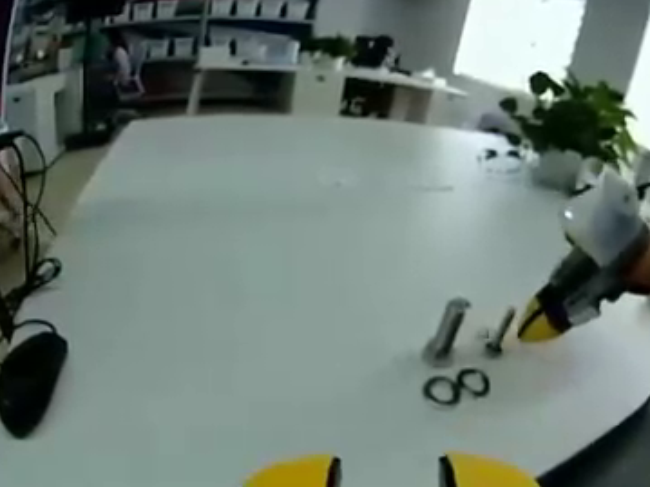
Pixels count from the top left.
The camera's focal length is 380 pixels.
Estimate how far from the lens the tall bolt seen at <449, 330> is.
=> 33.7 centimetres.
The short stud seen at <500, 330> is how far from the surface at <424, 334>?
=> 8.1 centimetres.
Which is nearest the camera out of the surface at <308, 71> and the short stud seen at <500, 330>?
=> The short stud seen at <500, 330>.
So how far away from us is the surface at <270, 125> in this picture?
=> 105.4 centimetres.
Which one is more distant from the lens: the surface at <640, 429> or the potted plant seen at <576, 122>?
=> The potted plant seen at <576, 122>.
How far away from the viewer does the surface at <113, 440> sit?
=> 24.3 centimetres.
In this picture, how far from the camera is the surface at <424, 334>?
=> 38.7 centimetres.
